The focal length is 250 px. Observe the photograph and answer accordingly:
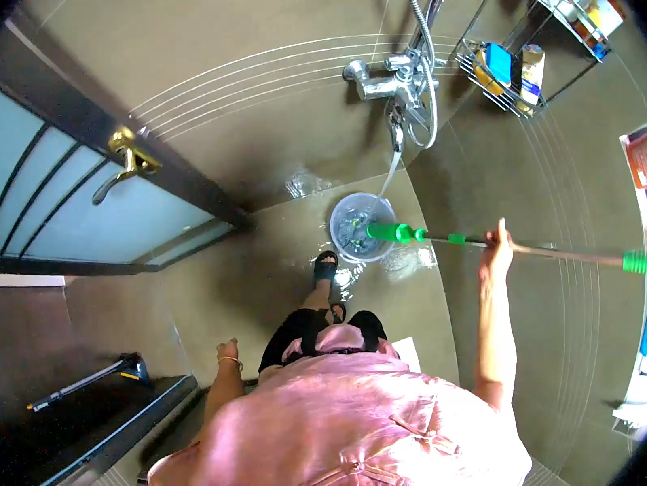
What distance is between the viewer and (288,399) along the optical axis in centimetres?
22.5

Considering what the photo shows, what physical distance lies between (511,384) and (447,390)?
7.79 inches

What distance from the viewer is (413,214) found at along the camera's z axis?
142.1 cm

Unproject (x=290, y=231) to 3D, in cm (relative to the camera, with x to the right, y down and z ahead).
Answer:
(-17.8, -5.9, 133.5)

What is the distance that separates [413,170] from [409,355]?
105.0cm

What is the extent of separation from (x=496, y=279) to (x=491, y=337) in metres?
0.10

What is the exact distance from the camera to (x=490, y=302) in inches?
14.44

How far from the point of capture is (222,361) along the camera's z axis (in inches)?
20.06

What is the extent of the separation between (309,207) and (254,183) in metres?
0.42

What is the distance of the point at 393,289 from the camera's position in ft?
4.37

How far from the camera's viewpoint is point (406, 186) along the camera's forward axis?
1389mm

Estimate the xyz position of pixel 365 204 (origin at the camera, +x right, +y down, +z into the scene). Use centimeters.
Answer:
(20.9, -19.1, 122.6)

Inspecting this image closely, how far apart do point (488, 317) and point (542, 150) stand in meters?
0.48

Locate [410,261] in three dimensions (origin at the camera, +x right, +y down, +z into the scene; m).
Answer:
(0.488, 0.105, 1.345)

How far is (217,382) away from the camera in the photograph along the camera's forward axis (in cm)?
42.1

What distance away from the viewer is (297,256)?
1.27 meters

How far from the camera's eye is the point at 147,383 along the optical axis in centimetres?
108.6
